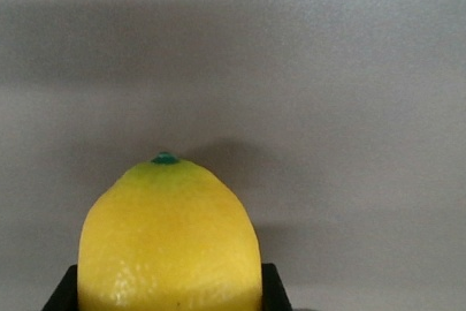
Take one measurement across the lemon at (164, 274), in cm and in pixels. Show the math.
Real span ≈ 5.5 cm
Opposite edges: (78, 274), (260, 274)
Apparent span = 260 - 78 = 182 px
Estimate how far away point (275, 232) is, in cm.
16.9
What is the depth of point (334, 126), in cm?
15.5
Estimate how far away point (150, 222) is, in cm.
12.8
